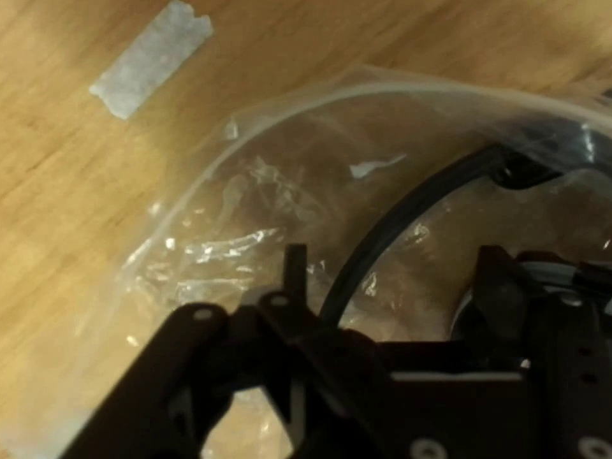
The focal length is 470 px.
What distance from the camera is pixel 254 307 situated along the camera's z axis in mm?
126

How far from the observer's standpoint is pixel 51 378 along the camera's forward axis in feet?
0.687

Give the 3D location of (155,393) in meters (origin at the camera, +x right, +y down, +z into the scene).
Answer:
(-0.028, 0.031, 0.087)

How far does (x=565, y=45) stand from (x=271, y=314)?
123 millimetres

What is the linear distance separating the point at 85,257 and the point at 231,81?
0.088 metres

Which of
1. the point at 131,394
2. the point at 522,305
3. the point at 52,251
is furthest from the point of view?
the point at 52,251

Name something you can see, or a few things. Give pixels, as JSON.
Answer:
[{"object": "black cable", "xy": [385, 238]}]

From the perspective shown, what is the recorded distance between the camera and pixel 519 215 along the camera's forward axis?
0.176 metres

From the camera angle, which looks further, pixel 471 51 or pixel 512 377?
pixel 471 51

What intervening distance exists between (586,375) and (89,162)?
0.154m

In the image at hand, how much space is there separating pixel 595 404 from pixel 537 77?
11.1 centimetres

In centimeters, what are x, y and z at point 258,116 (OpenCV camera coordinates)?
(-1.6, -3.7, 15.4)

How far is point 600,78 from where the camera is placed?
0.150 m

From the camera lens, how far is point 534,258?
6.79 inches

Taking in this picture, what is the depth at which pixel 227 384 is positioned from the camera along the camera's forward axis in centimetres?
11.5

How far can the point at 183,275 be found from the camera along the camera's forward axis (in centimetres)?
18.5

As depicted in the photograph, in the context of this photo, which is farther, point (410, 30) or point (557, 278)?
point (557, 278)

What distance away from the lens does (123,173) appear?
0.531ft
